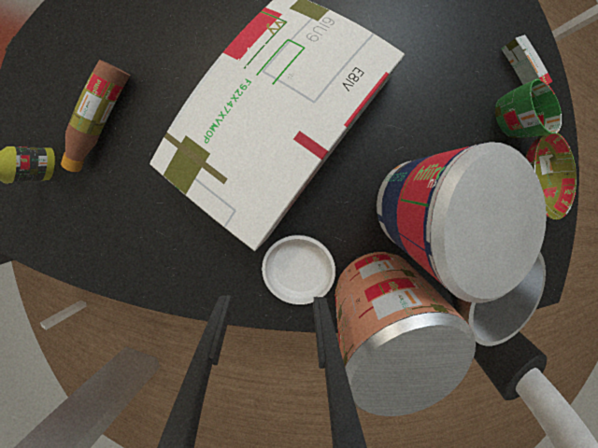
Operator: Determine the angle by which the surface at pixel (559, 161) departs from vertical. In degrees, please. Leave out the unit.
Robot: 32
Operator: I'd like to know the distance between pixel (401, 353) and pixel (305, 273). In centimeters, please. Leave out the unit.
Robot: 11.8
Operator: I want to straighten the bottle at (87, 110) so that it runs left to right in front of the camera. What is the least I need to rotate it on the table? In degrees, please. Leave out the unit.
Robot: 54
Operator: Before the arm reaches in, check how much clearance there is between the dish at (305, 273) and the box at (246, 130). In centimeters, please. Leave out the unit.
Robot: 0.7
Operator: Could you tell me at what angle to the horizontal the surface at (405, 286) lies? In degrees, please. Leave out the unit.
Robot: 90
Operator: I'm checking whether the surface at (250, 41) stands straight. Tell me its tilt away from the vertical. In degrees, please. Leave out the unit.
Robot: 90
